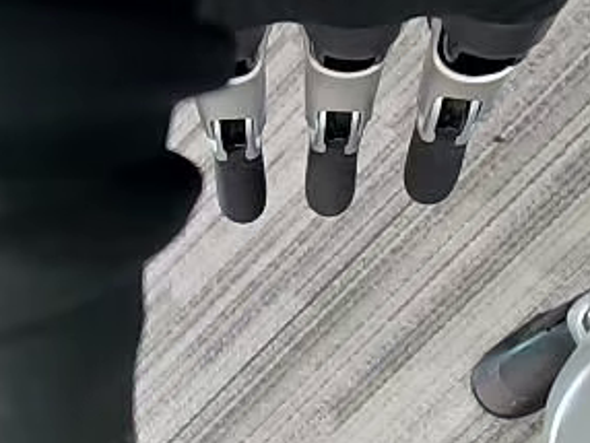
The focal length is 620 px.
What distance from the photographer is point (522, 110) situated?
56.5 cm

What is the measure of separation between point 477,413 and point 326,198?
1.328ft

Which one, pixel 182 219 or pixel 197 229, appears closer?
pixel 182 219

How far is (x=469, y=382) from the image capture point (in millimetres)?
535

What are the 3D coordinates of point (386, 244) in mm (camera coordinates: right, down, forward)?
(85, 22, 573)

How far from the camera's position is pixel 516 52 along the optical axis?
0.416ft

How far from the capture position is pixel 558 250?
53.4 centimetres

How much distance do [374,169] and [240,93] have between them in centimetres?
46.2

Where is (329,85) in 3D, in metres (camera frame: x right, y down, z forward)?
(0.008, -0.032, 0.149)

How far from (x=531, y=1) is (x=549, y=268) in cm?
47.8

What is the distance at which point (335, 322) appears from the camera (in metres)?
0.574

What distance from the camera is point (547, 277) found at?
532mm

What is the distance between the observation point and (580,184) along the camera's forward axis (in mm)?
540

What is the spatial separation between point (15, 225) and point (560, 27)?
0.602 meters

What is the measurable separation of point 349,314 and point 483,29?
0.470m

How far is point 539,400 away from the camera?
20.04 inches

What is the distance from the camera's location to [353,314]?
57.1 centimetres

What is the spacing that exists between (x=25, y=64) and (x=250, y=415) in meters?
0.573

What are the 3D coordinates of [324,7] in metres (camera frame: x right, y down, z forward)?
(0.004, -0.030, 0.088)

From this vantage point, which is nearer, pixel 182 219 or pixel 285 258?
pixel 182 219

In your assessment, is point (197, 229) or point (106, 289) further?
point (197, 229)
